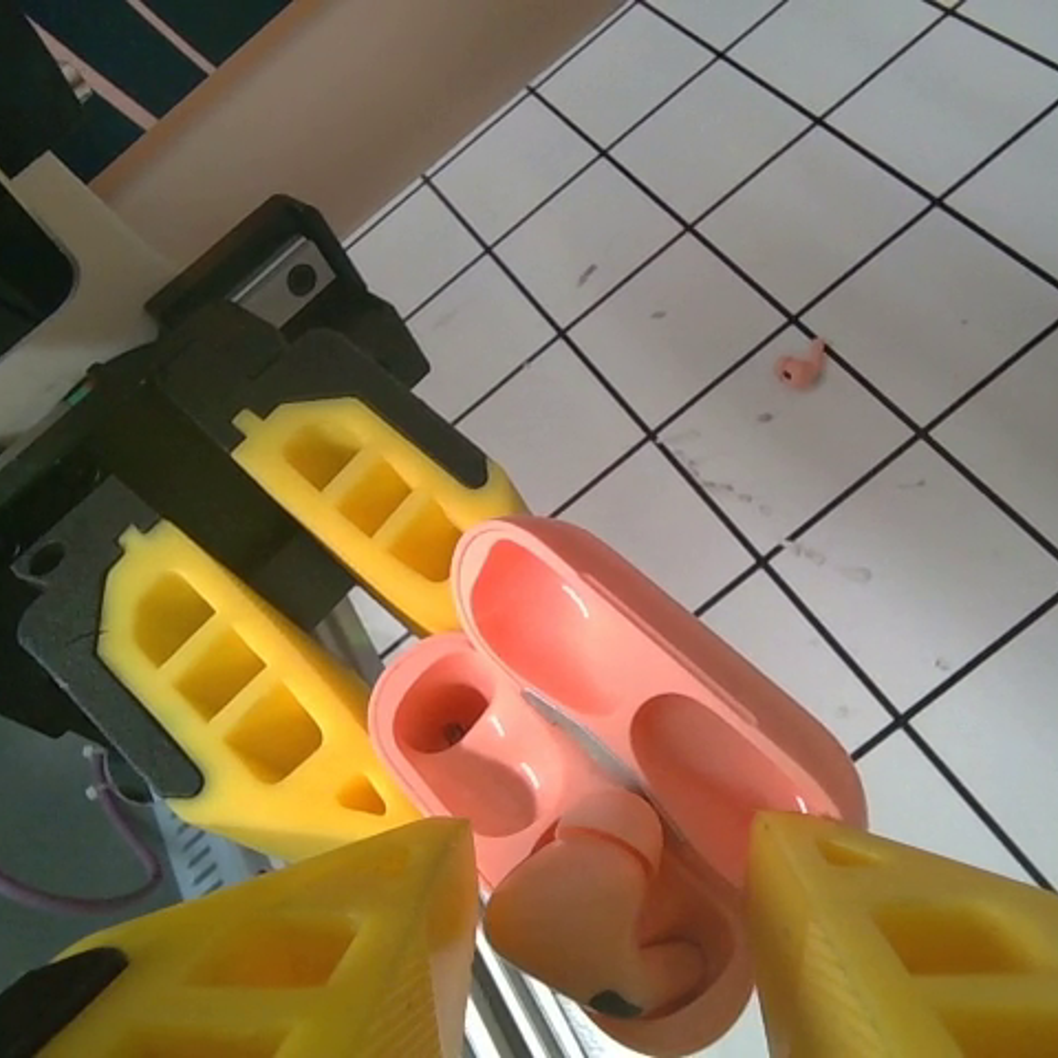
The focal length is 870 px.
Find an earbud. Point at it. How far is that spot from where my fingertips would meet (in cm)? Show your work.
Where the fingertips would meet: pixel (616, 859), depth ~ 9.3 cm
Earbud: pixel (565, 913), depth ~ 9.3 cm
Ahead = object depth - fingertip depth = 9.3 - 9.3 = 0.0 cm
Right of the fingertips ~ -0.5 cm
Down from the fingertips ~ 0.6 cm
Distance = sqrt(ahead**2 + right**2 + down**2) = sqrt(0.0**2 + (-0.5)**2 + 0.6**2) = 0.8 cm
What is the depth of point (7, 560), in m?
0.14
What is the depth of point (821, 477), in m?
0.44
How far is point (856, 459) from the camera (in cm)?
43.3
